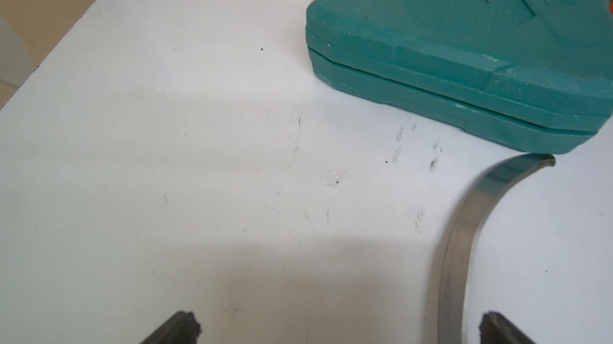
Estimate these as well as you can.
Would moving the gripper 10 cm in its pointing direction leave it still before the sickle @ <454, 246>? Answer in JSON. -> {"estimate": false}
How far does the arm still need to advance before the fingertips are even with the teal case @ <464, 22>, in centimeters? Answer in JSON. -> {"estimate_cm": 13.1}
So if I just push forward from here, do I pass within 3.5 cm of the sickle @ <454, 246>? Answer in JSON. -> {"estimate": false}
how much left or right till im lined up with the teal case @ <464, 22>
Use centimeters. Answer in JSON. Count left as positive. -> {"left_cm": -7.6}
